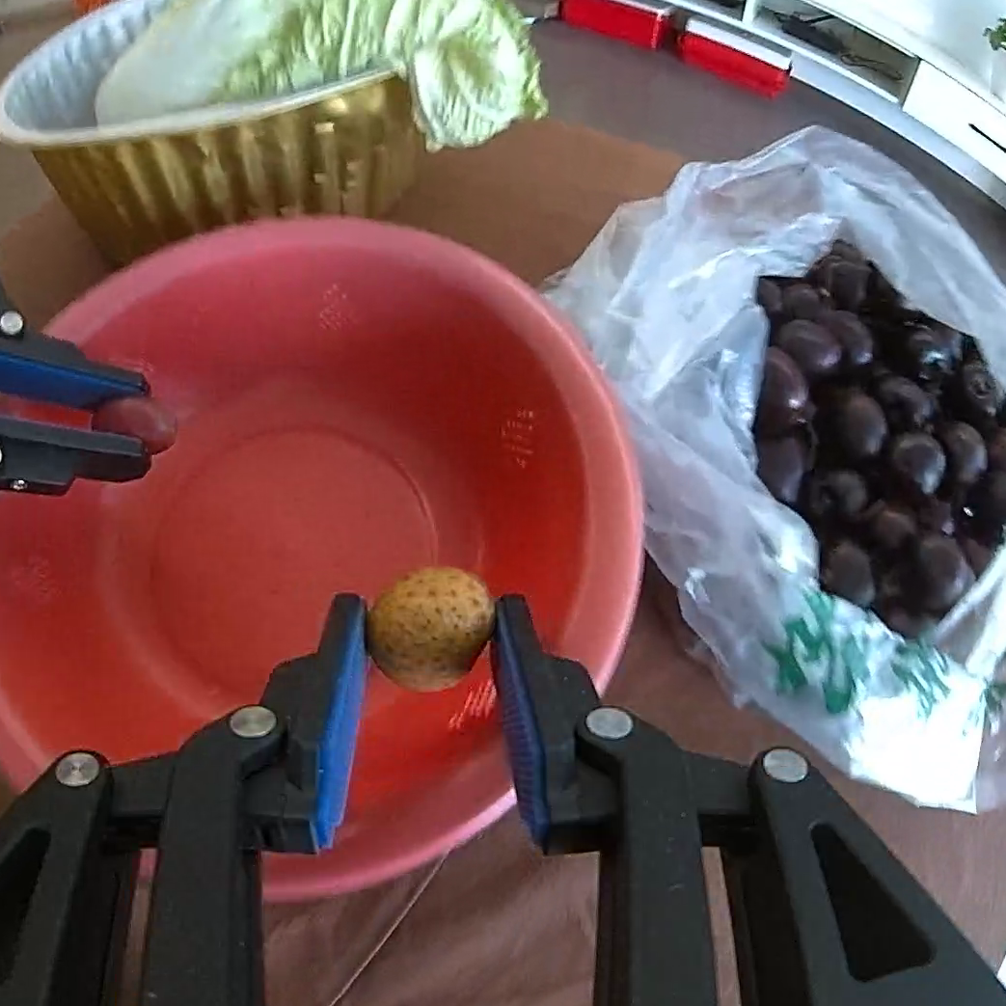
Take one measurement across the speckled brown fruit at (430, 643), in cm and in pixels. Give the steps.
Real span ≈ 2.6 cm
Edge pixels: (430, 566), (430, 692)
Apparent span = 692 − 566 = 126 px
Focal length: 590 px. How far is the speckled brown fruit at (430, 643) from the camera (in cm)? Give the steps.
Depth = focal length × real span / apparent span = 590 × 2.6 / 126 = 12.2 cm
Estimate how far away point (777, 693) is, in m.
0.13
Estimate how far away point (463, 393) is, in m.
0.19
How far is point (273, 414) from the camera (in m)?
0.21
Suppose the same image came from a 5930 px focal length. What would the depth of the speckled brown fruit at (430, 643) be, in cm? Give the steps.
Depth = focal length × real span / apparent span = 5930 × 2.6 / 126 = 122.4 cm
